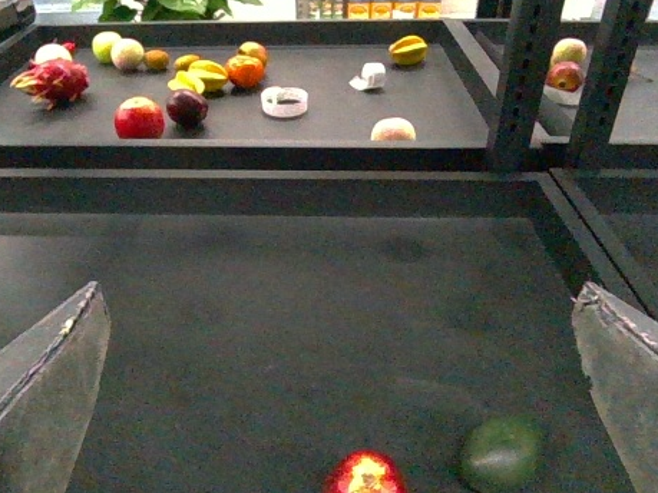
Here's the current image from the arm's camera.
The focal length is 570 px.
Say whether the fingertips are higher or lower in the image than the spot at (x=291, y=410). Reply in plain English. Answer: In the image, the fingertips appear higher than the spot at (x=291, y=410).
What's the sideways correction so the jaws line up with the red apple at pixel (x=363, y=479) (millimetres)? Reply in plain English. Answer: About 56 mm to the right.
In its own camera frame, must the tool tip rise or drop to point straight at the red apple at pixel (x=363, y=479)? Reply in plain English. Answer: It has to go down to point at the red apple at pixel (x=363, y=479).
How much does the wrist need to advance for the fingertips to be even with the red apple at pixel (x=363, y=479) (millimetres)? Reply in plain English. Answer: It's 193 mm.
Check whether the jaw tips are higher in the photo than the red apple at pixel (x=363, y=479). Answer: Yes.
